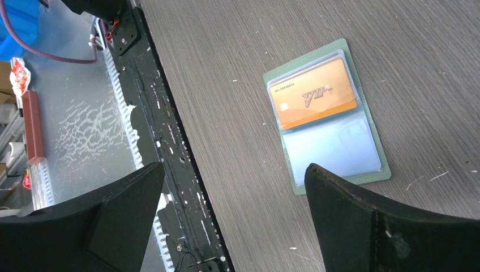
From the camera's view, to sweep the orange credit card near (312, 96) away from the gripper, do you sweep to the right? yes
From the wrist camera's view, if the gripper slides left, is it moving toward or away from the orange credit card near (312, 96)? away from
